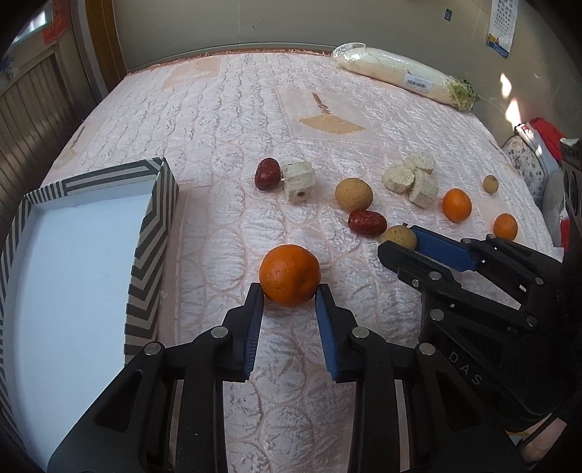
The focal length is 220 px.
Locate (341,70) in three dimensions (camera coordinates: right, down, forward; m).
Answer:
(0.103, -0.319, 0.332)

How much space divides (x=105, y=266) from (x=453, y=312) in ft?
0.72

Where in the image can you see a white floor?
[73, 262]

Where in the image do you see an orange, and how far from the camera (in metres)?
[290,275], 0.105 metres

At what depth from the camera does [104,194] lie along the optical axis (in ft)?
0.49

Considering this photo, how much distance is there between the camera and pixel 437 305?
84mm

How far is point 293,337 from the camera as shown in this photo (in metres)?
0.12

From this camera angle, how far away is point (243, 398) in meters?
0.10

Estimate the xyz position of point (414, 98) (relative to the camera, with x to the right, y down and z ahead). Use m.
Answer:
(0.232, -0.256, 0.306)

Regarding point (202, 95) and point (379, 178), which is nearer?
point (379, 178)

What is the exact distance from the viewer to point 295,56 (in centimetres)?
35.6

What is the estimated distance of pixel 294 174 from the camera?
0.15 meters

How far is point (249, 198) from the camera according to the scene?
0.17 metres

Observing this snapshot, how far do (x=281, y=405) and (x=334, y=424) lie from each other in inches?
1.35

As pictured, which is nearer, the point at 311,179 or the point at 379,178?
the point at 311,179

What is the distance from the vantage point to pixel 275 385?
0.11 m

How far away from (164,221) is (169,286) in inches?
1.71

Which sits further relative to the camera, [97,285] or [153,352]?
[97,285]

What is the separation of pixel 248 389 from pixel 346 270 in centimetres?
9.7
